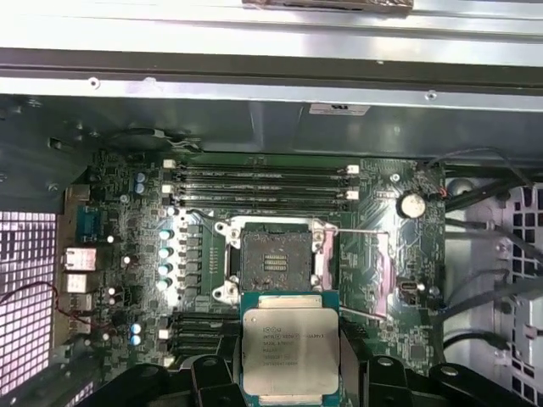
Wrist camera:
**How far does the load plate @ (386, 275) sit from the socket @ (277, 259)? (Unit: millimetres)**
93 mm

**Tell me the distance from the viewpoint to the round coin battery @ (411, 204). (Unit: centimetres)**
28.0 cm

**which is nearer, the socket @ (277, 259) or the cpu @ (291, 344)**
The cpu

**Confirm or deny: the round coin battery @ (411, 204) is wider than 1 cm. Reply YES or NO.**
YES

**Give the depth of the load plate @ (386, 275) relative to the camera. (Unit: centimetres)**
28.2 cm

